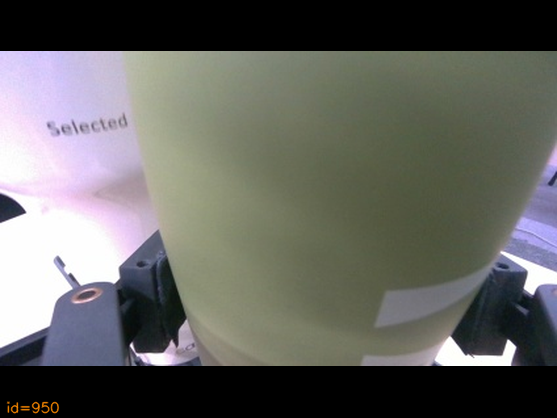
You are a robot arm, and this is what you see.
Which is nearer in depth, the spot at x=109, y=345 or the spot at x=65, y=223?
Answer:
The closer one is the spot at x=109, y=345.
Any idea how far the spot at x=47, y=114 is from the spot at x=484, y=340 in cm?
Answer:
The distance is about 12.7 centimetres.
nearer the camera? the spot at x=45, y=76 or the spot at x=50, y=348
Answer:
Should be the spot at x=50, y=348.
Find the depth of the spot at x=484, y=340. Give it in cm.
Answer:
I'd say 7.0 centimetres.
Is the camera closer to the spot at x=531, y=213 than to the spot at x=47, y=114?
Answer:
no
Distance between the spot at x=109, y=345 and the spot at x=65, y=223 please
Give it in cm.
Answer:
Straight line: 5.7 centimetres.
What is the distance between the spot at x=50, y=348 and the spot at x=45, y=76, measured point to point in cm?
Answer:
6.4 centimetres or so.
